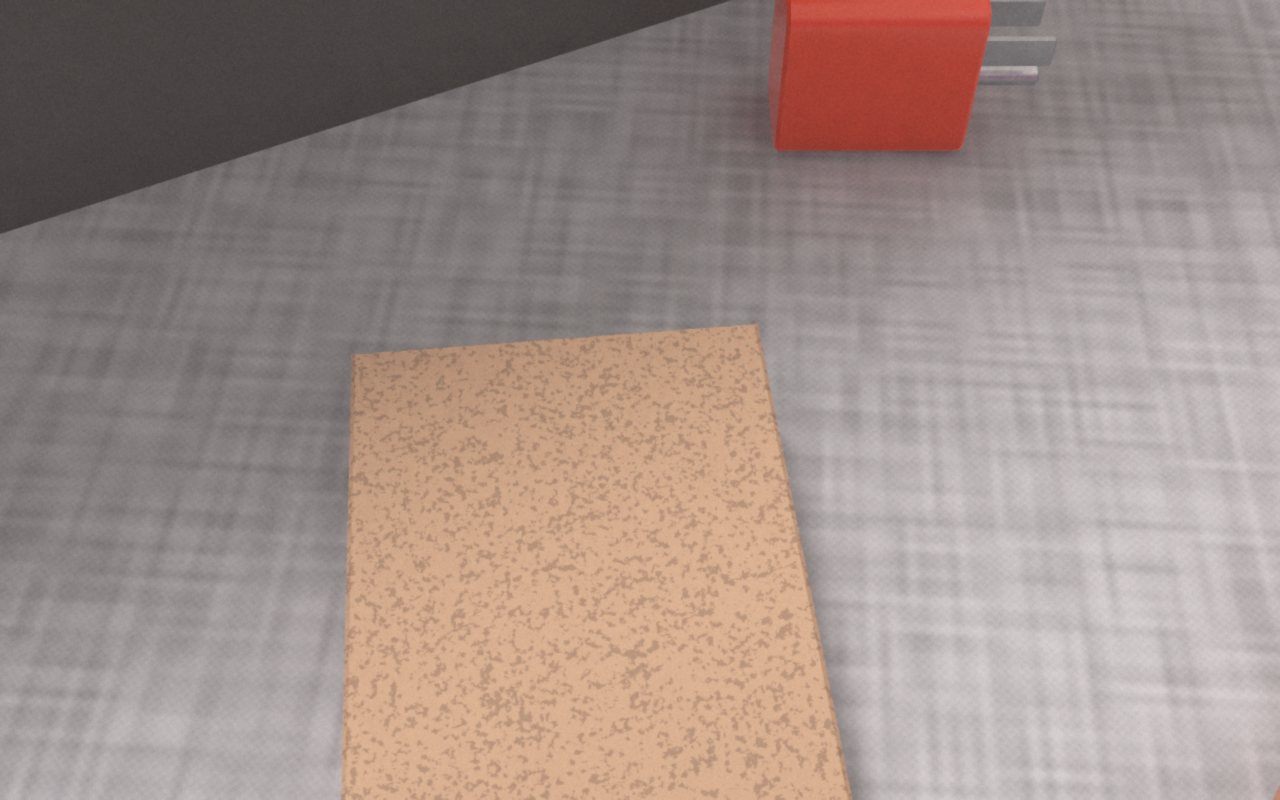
| larger camera distance the plug located at <893, 70> or pixel <602, 738> | plug located at <893, 70> |
| pixel <187, 190> observed depth (inches) | 12.2 |
| 3D dist pixel <473, 375> to the plug located at <893, 70> (inches) | 4.4 |
| pixel <546, 46> farther than pixel <473, 375> by (inches) | 3.4 |
| pixel <28, 703> z distance from camera (inches) | 9.4 |
| pixel <907, 81> depth (inches) | 11.8 |
